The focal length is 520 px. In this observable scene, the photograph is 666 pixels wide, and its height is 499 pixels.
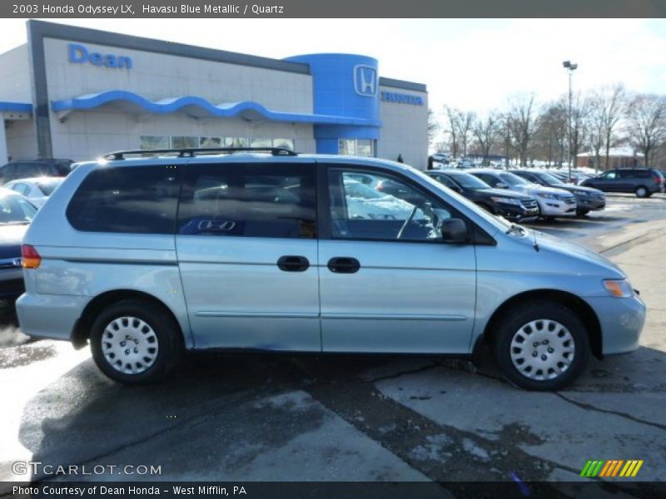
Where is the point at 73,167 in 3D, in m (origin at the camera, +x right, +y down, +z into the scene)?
(-2.21, -0.70, 4.46)

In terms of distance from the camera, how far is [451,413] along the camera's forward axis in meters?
3.70

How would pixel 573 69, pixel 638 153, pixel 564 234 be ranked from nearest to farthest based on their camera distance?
pixel 564 234 < pixel 573 69 < pixel 638 153

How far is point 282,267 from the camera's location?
12.7ft

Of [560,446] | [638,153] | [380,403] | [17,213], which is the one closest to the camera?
[560,446]

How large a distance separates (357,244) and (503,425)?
160 cm

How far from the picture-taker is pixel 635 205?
75.5 feet

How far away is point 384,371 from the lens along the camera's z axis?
4.45 metres

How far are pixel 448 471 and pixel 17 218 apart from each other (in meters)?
7.03

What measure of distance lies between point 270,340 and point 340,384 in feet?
2.24

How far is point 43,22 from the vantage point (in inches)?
753

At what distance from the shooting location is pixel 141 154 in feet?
14.8

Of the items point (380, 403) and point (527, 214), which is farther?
point (527, 214)

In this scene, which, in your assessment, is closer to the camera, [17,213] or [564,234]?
[17,213]

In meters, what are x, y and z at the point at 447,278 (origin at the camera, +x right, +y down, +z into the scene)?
(0.84, 0.21, 3.84)

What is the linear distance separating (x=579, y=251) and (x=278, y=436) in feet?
8.96

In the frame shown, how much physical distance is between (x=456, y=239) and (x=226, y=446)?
212cm

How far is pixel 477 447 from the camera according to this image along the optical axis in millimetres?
3273

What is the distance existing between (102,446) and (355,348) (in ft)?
6.07

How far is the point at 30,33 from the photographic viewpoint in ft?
62.3

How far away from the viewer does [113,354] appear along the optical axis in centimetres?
414

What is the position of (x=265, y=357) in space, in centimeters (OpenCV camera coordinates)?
(-56, 88, 429)

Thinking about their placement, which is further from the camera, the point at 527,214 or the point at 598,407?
the point at 527,214
